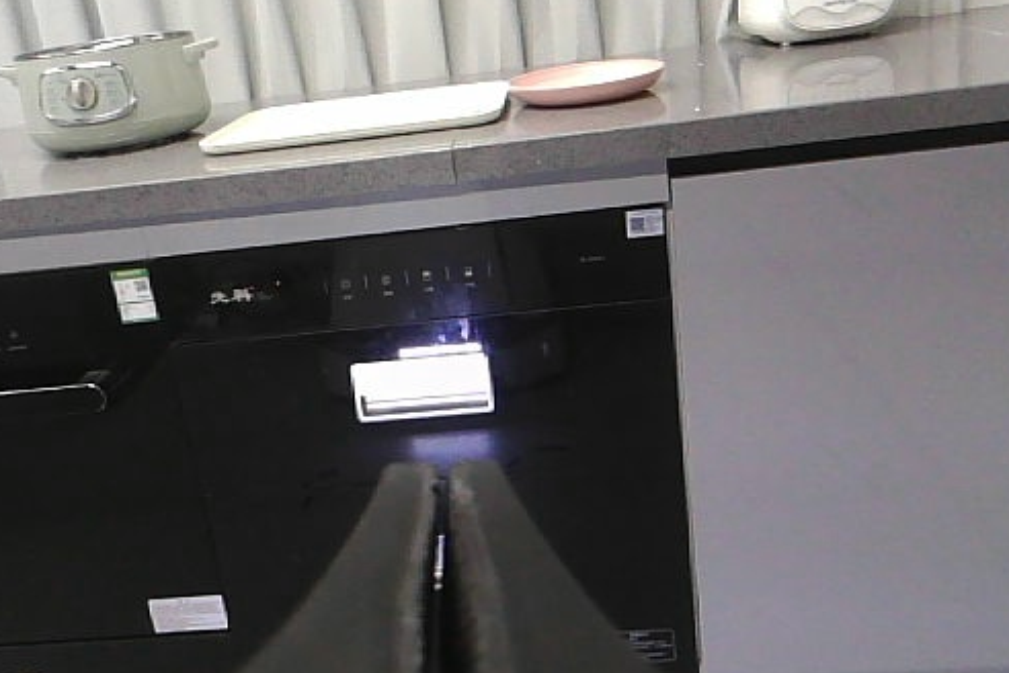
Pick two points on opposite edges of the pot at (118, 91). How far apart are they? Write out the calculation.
Real span ~ 23.0 cm
Opposite edges: (24, 105), (203, 80)
Apparent span = sqrt((203 - 24)**2 + (105 - 80)**2) = 181 px
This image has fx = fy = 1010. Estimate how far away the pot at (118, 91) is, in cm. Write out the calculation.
Depth = focal length * real span / apparent span = 1010 * 23.0 / 181 = 128.3 cm
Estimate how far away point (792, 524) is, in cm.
121.4
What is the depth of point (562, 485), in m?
1.223
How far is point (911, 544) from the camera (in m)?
1.210
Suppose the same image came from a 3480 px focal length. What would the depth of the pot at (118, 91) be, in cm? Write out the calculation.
Depth = focal length * real span / apparent span = 3480 * 23.0 / 181 = 442.2 cm
